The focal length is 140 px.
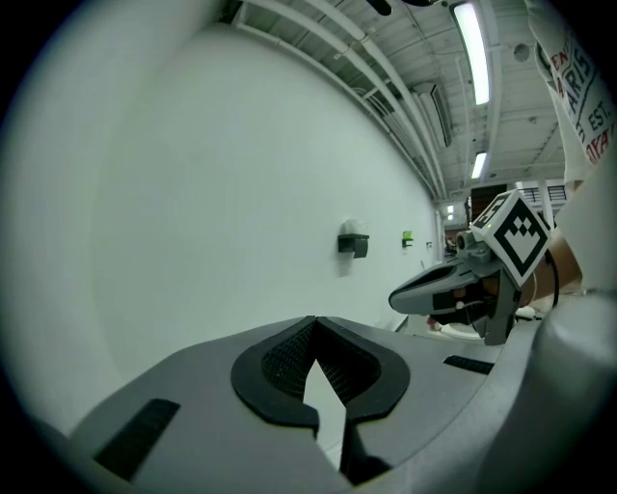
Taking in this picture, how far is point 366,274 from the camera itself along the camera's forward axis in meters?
1.01

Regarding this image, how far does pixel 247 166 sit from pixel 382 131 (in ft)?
6.21

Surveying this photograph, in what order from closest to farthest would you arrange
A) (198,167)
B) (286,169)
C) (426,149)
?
(198,167) → (286,169) → (426,149)

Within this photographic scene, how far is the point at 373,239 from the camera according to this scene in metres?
1.08

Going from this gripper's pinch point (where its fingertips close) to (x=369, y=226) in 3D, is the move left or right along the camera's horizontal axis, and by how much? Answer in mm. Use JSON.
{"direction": "right", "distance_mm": 428}

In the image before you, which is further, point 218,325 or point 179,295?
point 218,325

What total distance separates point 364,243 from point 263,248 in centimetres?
55.6

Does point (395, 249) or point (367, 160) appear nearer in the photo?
point (367, 160)

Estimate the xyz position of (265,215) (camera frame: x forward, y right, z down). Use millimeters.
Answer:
(557, -184, -119)

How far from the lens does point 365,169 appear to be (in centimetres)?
108.2

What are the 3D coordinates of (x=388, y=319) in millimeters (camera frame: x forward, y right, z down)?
(1264, 755, 740)

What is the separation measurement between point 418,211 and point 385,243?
5.855ft

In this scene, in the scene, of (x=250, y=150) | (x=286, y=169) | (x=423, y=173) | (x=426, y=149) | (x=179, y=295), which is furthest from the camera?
(x=423, y=173)

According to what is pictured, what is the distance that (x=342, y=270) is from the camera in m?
0.84

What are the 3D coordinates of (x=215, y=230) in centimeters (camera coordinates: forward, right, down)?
(43.8, -32.5, -5.2)

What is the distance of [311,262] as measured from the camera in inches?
27.41

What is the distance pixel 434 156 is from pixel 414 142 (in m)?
0.56

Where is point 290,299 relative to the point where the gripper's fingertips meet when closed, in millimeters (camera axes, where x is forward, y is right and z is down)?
(505, -102, 185)

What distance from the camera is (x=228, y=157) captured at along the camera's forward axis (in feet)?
1.50

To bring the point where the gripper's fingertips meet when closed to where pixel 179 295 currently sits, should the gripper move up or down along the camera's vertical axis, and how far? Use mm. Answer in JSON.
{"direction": "down", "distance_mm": 104}

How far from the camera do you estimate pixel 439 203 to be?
4.09 metres

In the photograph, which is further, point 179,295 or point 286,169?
point 286,169

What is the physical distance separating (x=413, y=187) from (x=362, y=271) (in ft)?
7.22

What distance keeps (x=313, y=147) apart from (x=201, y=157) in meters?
0.58

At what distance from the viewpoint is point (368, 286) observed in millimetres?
1019

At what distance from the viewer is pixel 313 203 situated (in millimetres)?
716

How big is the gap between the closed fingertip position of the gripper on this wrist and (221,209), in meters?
0.50
